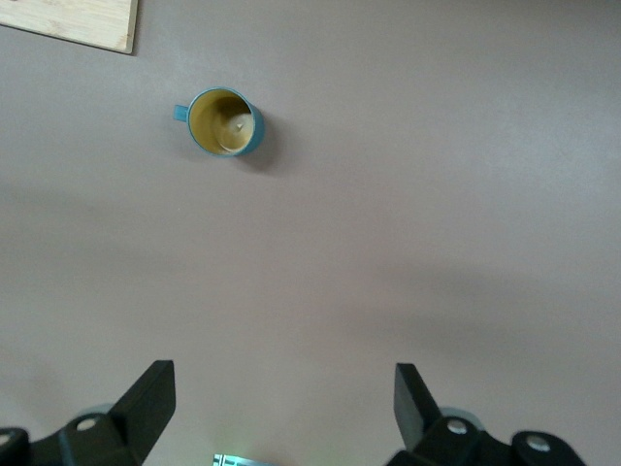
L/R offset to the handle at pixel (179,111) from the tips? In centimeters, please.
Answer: 15.4 cm to the left to line up with the handle at pixel (179,111).
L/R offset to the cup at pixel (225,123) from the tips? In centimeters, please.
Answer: 11.1 cm to the left to line up with the cup at pixel (225,123).
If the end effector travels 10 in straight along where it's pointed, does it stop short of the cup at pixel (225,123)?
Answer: yes
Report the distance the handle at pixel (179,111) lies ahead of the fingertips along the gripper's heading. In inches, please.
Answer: 13.1 in from the fingertips.
